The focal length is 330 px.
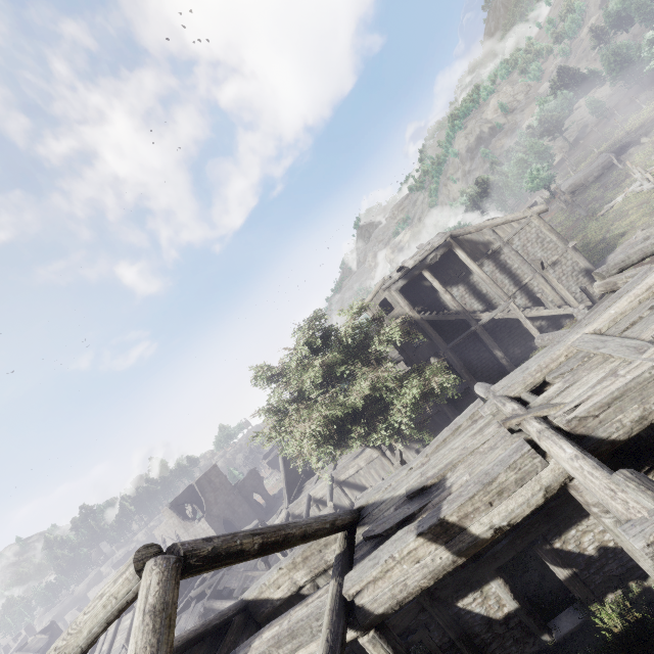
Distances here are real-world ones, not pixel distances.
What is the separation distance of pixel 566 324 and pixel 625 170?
30668 mm

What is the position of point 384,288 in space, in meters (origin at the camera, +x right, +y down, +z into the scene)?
(3.72, -2.47, 21.05)

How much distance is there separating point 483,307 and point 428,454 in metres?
16.8

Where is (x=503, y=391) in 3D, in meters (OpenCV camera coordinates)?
(4.04, 1.49, 7.50)

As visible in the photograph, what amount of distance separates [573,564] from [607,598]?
2.44 feet

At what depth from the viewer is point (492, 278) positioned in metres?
21.8

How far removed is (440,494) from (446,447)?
1522 millimetres

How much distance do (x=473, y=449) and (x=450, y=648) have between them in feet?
20.6

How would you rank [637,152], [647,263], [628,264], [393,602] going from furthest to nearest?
[637,152]
[647,263]
[628,264]
[393,602]

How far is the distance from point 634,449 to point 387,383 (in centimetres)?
798

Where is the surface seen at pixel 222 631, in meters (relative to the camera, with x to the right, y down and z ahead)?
(-2.73, 7.92, 8.52)

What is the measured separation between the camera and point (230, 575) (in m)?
26.7

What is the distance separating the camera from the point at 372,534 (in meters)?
6.57

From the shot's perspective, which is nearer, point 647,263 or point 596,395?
point 596,395

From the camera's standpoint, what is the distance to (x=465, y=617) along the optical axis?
848cm

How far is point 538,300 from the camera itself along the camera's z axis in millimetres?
21219

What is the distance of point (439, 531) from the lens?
5672 millimetres

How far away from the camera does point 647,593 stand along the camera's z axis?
7.48 m

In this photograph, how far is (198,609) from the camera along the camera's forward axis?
24.4m

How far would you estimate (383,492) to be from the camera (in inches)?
328

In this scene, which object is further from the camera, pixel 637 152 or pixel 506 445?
pixel 637 152

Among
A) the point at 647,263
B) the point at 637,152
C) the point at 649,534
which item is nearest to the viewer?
the point at 649,534

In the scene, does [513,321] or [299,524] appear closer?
[299,524]
